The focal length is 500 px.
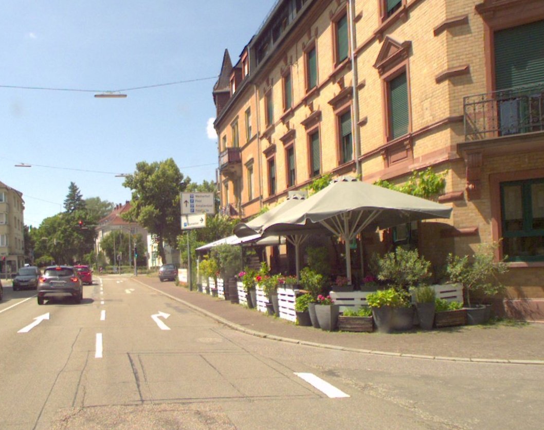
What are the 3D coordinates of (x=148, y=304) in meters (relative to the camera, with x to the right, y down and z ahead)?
(-4.90, 3.45, 18.83)

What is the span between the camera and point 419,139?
1439 centimetres

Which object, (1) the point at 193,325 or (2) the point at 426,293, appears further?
(1) the point at 193,325

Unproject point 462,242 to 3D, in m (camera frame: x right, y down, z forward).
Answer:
(4.25, 0.70, 12.97)

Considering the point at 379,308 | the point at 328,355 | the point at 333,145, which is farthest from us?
the point at 333,145

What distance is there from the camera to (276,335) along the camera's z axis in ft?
35.9

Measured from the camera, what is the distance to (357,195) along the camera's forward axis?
1276cm

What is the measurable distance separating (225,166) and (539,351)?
24545mm

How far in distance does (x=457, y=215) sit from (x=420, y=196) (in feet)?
4.20

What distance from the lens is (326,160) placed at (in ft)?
65.6

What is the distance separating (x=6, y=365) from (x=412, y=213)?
426 inches

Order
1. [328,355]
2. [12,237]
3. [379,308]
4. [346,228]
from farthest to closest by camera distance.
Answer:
[12,237] → [346,228] → [379,308] → [328,355]

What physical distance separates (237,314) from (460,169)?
22.7ft

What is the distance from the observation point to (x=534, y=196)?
13289mm

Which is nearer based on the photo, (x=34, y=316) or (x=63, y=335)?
(x=63, y=335)

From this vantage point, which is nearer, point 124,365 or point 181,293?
point 124,365

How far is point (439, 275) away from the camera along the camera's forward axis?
1234 centimetres

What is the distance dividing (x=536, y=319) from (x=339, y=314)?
163 inches

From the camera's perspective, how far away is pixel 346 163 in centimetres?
1848

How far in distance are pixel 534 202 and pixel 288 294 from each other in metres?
5.96

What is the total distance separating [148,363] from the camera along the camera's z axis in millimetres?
7279

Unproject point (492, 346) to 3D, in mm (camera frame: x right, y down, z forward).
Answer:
(3741, 2337, 9722)

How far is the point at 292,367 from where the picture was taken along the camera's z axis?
7.52 metres
